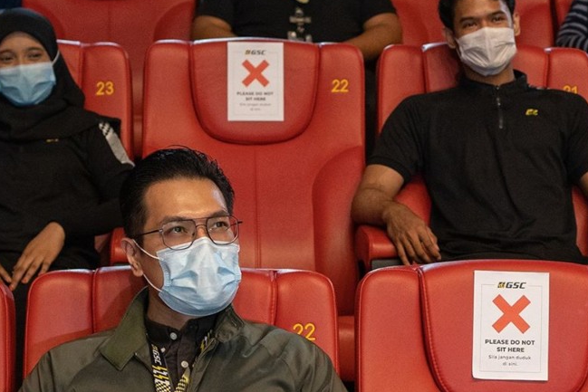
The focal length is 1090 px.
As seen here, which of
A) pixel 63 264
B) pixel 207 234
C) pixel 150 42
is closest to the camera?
pixel 207 234

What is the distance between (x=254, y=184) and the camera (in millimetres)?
2412

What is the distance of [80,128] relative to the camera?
2408 mm

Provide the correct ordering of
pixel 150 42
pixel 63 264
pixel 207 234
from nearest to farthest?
1. pixel 207 234
2. pixel 63 264
3. pixel 150 42

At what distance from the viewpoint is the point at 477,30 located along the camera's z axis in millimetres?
2498

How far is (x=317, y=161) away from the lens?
2.43 metres

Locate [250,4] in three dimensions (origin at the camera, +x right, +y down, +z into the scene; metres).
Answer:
(-0.12, -0.53, 3.04)

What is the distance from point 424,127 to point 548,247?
389 millimetres

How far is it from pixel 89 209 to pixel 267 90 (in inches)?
19.2

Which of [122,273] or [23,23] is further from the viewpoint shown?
[23,23]

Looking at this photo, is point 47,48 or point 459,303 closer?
point 459,303

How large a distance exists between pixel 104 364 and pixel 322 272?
0.87m

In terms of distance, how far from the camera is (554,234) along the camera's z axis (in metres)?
2.28

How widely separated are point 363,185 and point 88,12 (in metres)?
1.21

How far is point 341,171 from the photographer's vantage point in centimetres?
242

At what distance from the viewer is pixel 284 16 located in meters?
3.01

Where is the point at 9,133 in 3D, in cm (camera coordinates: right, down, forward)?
(-63, -14, 240)

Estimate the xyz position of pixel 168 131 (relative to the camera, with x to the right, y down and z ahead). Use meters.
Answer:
(-0.28, -0.14, 2.41)

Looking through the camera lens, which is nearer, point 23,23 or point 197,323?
point 197,323

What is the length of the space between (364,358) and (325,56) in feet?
3.20

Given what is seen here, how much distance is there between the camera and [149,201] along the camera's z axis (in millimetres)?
1641

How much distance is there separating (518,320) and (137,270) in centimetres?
60

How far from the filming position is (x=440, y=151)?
7.89ft
